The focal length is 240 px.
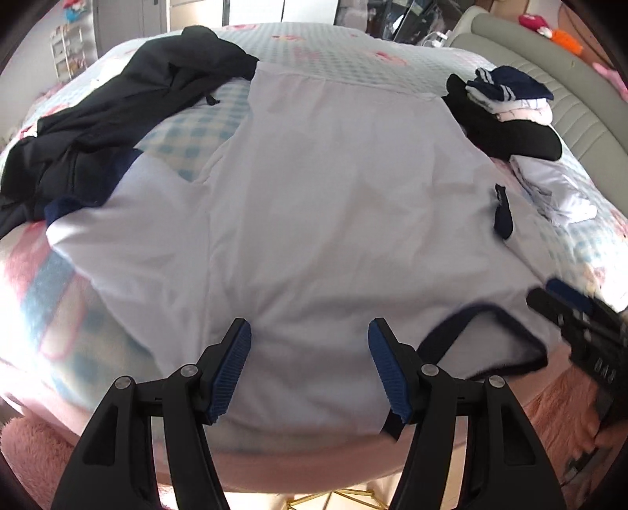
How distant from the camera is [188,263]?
0.136 m

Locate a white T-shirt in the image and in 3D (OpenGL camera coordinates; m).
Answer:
(333,204), at (0.018, 0.039, -0.165)

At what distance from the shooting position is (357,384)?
113 millimetres

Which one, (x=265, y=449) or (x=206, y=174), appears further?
(x=206, y=174)

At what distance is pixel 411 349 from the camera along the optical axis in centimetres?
8.7

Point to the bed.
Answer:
[333, 51]

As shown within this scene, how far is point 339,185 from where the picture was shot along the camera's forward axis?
175 millimetres

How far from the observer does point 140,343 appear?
10.2cm

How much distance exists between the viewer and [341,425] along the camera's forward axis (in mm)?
104

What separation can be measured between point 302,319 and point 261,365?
0.108 feet

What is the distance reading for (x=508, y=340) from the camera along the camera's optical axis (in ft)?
0.449

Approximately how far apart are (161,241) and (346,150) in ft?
0.588

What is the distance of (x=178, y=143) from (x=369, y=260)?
199 mm

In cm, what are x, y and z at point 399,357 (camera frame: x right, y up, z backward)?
(3.5, -3.7, -8.3)

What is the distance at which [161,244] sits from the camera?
13.6 centimetres

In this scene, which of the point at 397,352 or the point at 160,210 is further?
the point at 160,210

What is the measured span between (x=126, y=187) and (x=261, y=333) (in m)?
0.151

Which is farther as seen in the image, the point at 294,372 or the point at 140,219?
the point at 140,219

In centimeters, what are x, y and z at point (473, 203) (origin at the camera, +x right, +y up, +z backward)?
(16.8, 5.8, -20.0)
